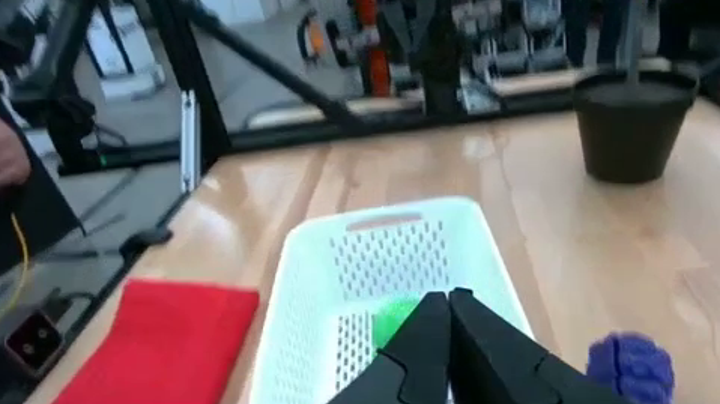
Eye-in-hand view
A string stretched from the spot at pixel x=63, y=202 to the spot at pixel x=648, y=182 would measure 2.493 meters.
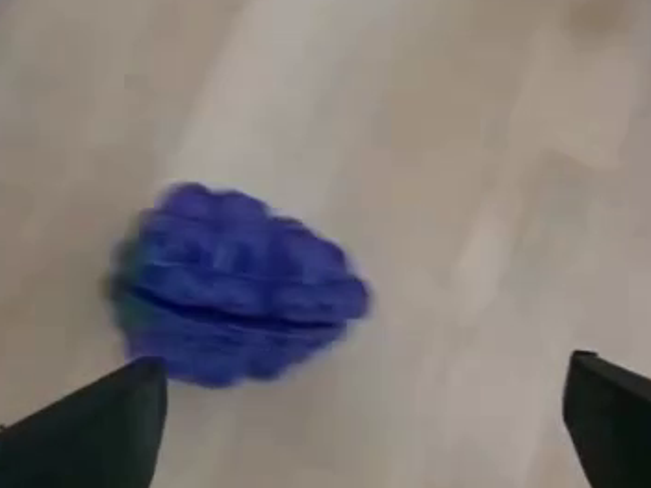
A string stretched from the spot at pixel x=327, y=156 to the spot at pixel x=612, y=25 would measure 0.124 meters.
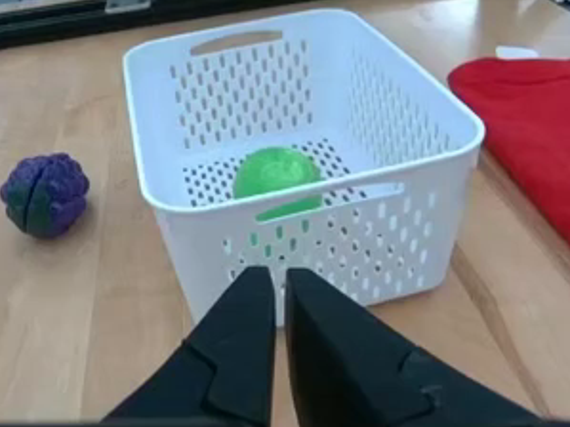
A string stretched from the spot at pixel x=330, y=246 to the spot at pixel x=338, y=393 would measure 0.191 meters.
